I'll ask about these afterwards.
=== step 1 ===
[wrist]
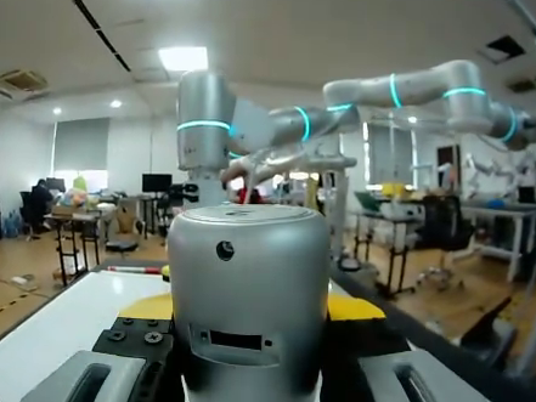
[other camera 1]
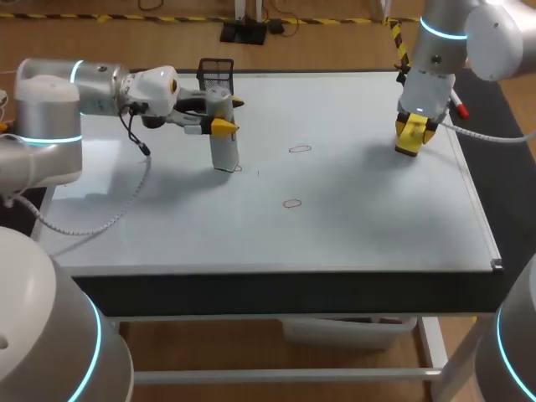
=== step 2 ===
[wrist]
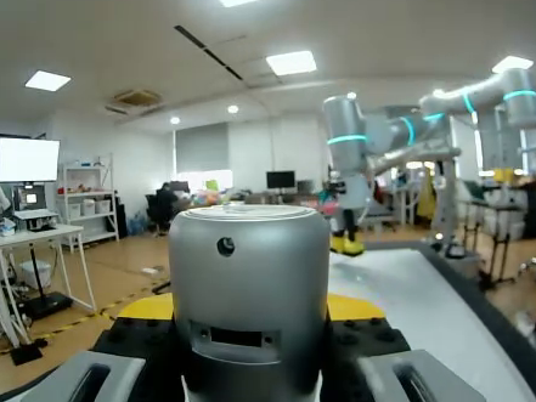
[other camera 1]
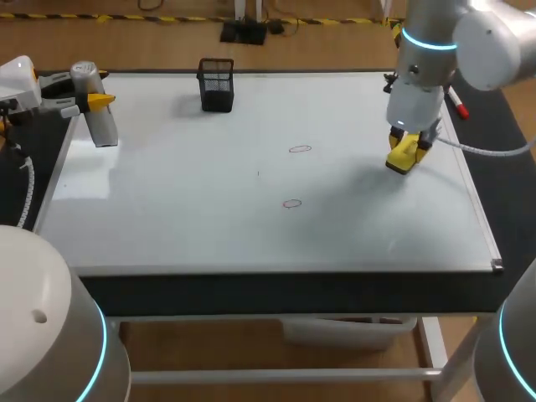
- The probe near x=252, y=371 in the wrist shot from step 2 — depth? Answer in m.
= 0.07
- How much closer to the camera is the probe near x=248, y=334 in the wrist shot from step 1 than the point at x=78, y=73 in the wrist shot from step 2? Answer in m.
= 2.38
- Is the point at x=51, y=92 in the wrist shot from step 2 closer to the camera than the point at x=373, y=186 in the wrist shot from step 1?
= Yes.
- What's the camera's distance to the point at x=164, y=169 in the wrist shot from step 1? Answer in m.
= 4.58
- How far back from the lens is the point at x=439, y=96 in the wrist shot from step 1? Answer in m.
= 0.53
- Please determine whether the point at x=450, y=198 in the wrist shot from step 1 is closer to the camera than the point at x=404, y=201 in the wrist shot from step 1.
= Yes.
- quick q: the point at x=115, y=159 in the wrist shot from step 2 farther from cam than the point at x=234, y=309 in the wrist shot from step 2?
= Yes.
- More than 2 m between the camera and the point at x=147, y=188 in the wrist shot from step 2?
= Yes.
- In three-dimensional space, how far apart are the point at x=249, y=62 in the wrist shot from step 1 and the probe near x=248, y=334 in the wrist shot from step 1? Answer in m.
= 3.59
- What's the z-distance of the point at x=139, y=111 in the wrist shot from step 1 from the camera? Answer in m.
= 4.31
